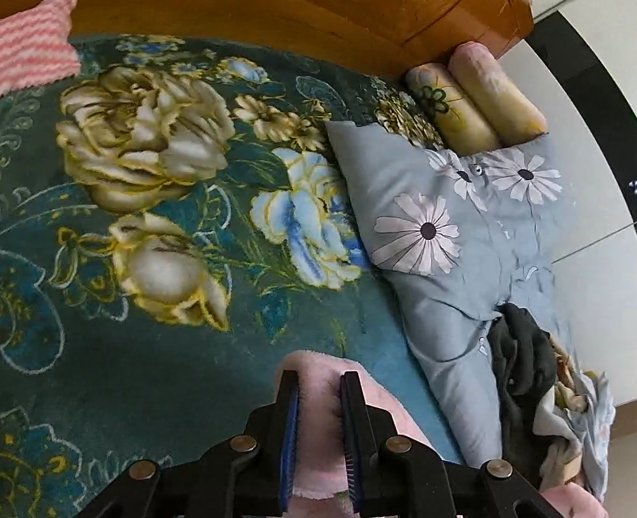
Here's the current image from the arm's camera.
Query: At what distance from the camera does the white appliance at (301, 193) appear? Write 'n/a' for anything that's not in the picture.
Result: n/a
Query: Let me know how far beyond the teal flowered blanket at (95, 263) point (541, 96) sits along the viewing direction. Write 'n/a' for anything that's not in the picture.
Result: 96.3 cm.
